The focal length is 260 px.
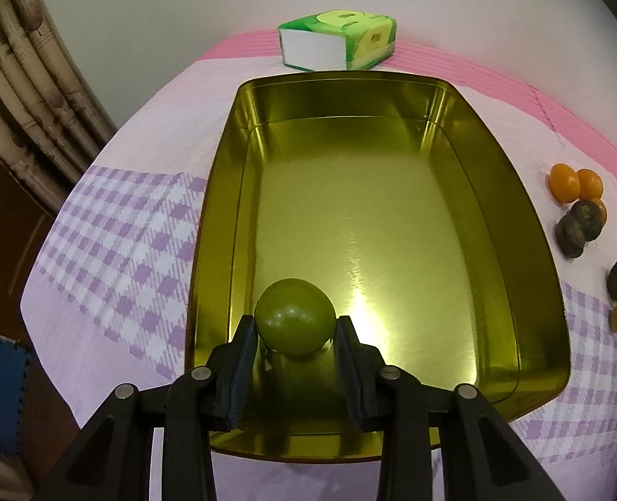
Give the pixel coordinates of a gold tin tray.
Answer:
(509, 204)

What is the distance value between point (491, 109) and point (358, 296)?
0.932 feet

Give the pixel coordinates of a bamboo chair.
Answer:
(19, 92)

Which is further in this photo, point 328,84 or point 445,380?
point 328,84

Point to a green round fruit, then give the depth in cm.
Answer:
(295, 316), 10.2 cm

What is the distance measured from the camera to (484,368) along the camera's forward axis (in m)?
0.115

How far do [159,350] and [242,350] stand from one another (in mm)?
83

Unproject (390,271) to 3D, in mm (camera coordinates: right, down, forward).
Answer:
(47, 12, 147)

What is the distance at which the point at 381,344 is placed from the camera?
129 millimetres

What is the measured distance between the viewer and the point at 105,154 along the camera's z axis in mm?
231

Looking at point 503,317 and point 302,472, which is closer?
point 302,472

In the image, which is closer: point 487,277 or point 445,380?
point 445,380

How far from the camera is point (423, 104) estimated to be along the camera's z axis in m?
0.182

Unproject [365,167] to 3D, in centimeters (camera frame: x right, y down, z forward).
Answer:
(4.2, -6.0, 18.3)

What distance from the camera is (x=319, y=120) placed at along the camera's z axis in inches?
8.24

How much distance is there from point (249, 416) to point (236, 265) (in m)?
0.087

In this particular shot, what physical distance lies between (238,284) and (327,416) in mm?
88

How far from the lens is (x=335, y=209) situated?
167 mm

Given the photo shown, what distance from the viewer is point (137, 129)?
244 mm

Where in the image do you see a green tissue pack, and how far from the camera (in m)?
(338, 39), 0.206 m

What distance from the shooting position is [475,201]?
0.159 metres
